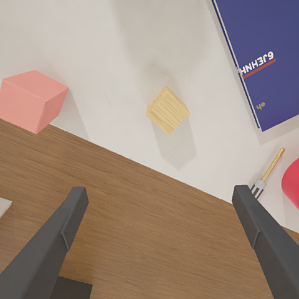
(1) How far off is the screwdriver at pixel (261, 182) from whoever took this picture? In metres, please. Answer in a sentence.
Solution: From the lens, the screwdriver at pixel (261, 182) is about 0.265 m away.
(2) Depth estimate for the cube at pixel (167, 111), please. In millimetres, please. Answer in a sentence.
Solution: The cube at pixel (167, 111) sits 200 mm from the camera.
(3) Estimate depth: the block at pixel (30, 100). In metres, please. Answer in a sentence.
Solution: The camera is separated from the block at pixel (30, 100) by 0.174 m.
